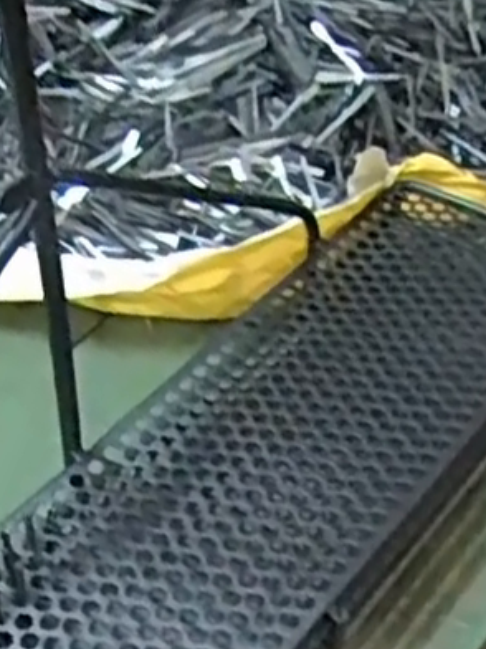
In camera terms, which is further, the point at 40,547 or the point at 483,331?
the point at 483,331

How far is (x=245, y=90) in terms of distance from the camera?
2.685ft

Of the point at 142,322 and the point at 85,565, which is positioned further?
the point at 142,322

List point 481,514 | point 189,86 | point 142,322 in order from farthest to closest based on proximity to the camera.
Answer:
1. point 189,86
2. point 142,322
3. point 481,514

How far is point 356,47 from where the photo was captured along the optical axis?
846 mm

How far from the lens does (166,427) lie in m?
0.516

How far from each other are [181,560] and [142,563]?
1.7 centimetres

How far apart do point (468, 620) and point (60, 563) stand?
20.7cm

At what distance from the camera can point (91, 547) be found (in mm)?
458

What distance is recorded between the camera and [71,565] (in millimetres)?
449

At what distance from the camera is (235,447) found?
0.509 meters

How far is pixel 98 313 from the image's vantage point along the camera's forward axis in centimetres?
68.1

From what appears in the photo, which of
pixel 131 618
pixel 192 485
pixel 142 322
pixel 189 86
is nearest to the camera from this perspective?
pixel 131 618

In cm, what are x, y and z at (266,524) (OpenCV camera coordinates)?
(1.1, 9.3, 47.5)

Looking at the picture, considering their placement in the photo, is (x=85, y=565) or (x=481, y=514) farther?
(x=481, y=514)

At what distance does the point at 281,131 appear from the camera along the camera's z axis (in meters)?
0.773

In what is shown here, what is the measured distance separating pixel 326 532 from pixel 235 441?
7.1cm

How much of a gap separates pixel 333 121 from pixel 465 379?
0.996 feet

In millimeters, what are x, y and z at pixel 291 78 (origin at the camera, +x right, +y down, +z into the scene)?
(37, -191, 815)

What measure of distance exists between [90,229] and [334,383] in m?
0.227

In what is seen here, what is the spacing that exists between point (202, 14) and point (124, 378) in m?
0.358

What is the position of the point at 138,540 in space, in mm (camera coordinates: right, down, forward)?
(-48, 99, 464)

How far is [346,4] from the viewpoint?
887mm
